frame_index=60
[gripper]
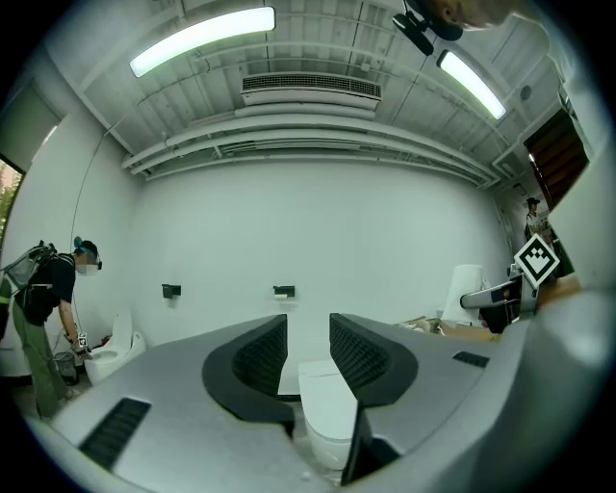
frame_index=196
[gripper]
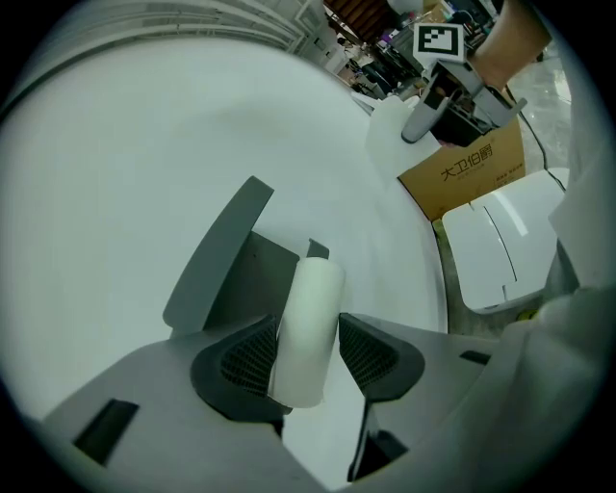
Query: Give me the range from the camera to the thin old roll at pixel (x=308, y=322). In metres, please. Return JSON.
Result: {"estimate_m": 0.09}
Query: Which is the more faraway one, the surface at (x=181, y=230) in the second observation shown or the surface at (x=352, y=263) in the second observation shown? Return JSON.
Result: {"estimate": "surface at (x=352, y=263) in the second observation shown"}
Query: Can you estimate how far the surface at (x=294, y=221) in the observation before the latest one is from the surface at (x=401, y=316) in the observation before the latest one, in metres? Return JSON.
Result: {"estimate_m": 1.50}
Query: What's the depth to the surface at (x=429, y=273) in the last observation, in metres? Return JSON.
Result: {"estimate_m": 0.59}
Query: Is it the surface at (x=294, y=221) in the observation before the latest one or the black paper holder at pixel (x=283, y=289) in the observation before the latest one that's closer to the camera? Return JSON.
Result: {"estimate": "black paper holder at pixel (x=283, y=289) in the observation before the latest one"}
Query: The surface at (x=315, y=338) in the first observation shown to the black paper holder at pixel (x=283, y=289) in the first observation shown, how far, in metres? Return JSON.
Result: {"estimate_m": 0.54}
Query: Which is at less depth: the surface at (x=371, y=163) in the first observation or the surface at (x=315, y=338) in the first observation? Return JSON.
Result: {"estimate": "surface at (x=315, y=338) in the first observation"}
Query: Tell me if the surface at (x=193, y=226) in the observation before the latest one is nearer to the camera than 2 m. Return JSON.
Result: {"estimate": true}
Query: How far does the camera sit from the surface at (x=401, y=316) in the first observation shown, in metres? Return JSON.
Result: {"estimate_m": 1.27}
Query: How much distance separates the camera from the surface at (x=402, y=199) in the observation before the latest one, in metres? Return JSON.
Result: {"estimate_m": 1.61}
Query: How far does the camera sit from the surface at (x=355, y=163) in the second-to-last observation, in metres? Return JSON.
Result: {"estimate_m": 1.71}
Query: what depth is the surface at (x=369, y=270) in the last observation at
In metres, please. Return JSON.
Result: {"estimate_m": 0.31}
